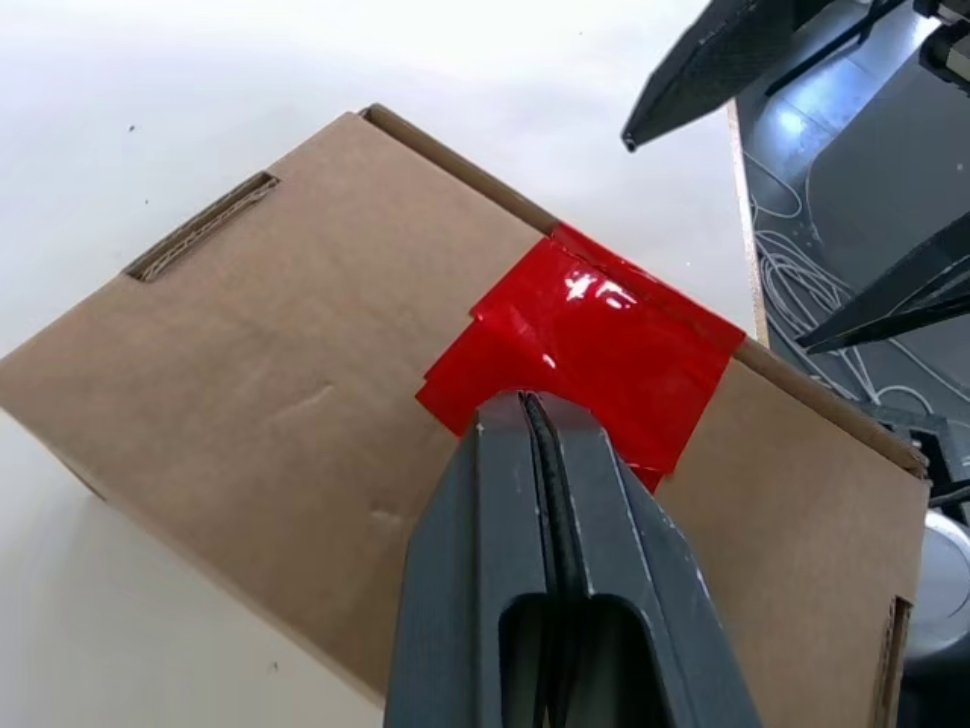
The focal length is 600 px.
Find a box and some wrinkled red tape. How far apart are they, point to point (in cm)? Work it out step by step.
Box: at (228, 393), depth ~ 9.8 cm
Wrinkled red tape: at (578, 325), depth ~ 12.1 cm
Offset across the image ~ 6.3 cm
Depth offset = 12.1 - 9.8 = 2.3 cm
Straight-line distance = sqrt(offset across the image**2 + depth offset**2) = sqrt(6.3**2 + 2.3**2) = 6.7 cm
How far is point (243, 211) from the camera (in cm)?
11.9
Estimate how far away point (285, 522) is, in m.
0.090
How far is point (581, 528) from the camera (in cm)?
6.2
